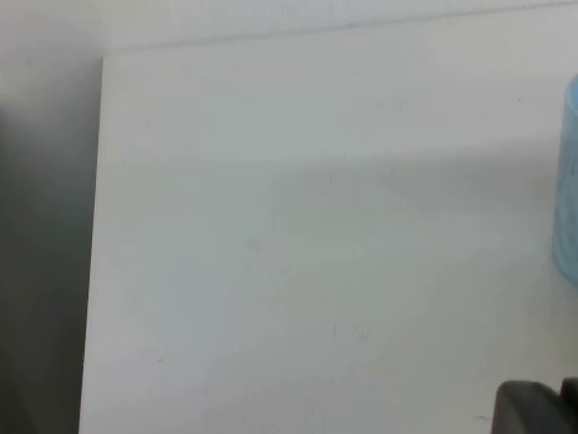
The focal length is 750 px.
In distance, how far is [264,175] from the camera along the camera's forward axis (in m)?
0.437

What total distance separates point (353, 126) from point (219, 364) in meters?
0.208

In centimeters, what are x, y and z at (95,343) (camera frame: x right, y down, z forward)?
(-8.7, 5.7, 33.5)

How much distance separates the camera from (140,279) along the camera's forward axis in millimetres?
367

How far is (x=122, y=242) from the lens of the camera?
1.284 feet

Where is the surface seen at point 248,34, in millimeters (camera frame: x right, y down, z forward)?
(-31, -139, 579)

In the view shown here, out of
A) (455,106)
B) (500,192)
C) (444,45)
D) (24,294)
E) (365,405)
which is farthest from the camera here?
(24,294)

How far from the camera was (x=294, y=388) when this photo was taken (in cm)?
31.1

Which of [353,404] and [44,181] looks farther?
[44,181]

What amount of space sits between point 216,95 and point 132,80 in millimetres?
66

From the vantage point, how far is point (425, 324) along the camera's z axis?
0.339 meters

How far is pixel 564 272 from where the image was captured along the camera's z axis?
1.170 ft

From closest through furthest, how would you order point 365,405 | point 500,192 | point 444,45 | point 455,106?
point 365,405
point 500,192
point 455,106
point 444,45

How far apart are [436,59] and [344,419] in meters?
0.325

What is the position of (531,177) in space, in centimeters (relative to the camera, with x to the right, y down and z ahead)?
(13.4, -2.2, 42.8)

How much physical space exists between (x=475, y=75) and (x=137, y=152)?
0.773ft

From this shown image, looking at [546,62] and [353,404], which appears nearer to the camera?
[353,404]

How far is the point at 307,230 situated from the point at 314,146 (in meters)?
0.081

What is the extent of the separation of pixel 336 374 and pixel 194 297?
0.081 meters

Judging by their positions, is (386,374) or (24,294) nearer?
(386,374)

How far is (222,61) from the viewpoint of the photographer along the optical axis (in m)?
0.554

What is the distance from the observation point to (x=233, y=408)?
304mm

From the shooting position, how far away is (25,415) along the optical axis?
0.762m
